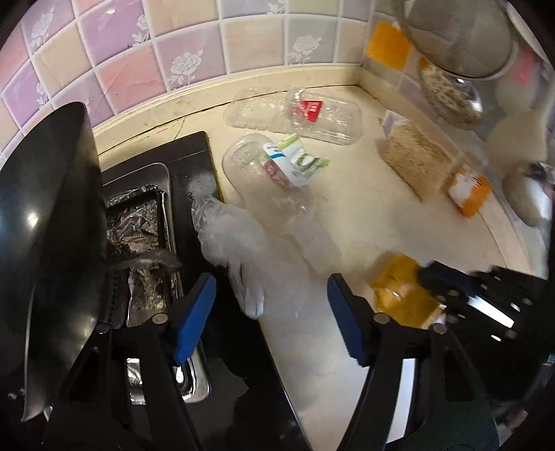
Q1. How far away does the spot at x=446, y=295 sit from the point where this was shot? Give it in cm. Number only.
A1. 11.0

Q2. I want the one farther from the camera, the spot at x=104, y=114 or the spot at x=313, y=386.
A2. spot at x=104, y=114

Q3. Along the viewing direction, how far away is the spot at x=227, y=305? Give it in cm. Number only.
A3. 16.0

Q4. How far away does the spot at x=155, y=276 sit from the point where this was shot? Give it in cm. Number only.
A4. 16.1

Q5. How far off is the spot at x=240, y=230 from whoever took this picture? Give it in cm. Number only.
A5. 15.7

